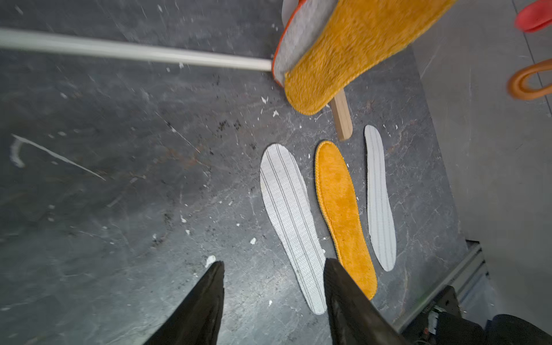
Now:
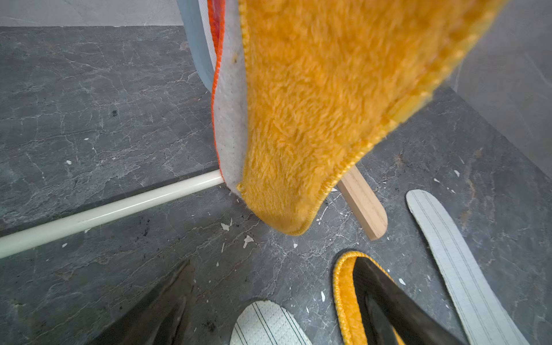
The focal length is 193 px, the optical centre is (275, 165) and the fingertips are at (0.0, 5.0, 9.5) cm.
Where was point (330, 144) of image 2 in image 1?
[363, 56]
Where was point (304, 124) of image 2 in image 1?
[355, 43]
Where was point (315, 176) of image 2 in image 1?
[347, 72]
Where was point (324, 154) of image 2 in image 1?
[358, 60]
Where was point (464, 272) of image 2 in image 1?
[377, 172]
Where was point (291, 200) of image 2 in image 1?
[323, 86]
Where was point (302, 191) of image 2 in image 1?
[335, 80]
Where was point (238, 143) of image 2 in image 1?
[301, 44]
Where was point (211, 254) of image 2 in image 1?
[255, 112]
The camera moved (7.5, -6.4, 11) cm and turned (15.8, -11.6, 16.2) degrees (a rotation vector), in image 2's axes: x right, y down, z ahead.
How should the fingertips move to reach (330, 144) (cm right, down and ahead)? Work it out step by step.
In image 1: (363, 56)
Lens distortion: small, but non-square pixels can throw off triangulation
Depth ≈ 7.8 cm
Right of the camera = (x - centre x) × depth / focal length = (330 - 275) × 7.8 / 193 = 2.2 cm
Down from the camera = (y - centre y) × depth / focal length = (144 - 165) × 7.8 / 193 = -0.8 cm
Offset = (right, down, depth) - fingertips = (2.2, -0.8, 7.8) - (0.0, 5.0, 9.5) = (2.2, -5.8, -1.7) cm
Between the fingers? no
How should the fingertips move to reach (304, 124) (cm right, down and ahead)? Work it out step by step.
In image 1: (355, 43)
Lens distortion: small, but non-square pixels can throw off triangulation
Depth ≈ 8.1 cm
Right of the camera = (x - centre x) × depth / focal length = (304 - 275) × 8.1 / 193 = 1.2 cm
Down from the camera = (y - centre y) × depth / focal length = (124 - 165) × 8.1 / 193 = -1.7 cm
Offset = (right, down, depth) - fingertips = (1.2, -1.7, 8.1) - (0.0, 5.0, 9.5) = (1.2, -6.7, -1.4) cm
Between the fingers? no
